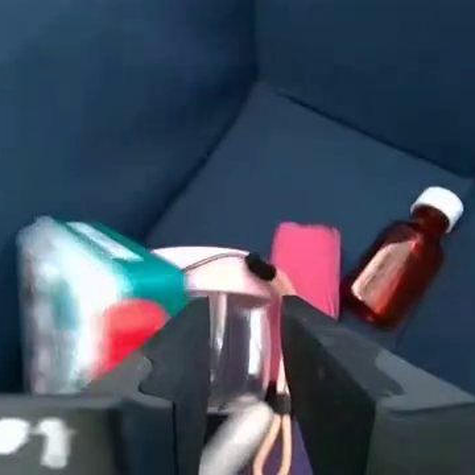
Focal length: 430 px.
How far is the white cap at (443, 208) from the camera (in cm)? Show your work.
Physical size ~ 2.9 cm
Opposite edges: (420, 195), (459, 217)
Size in the image = sqrt((459 - 420)**2 + (217 - 195)**2) = 45 px
Distance = focal length * physical size / size in the image = 430 * 2.9 / 45 = 27.7 cm
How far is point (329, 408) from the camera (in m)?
0.073
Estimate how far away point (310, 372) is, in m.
0.080
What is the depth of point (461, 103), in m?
0.276
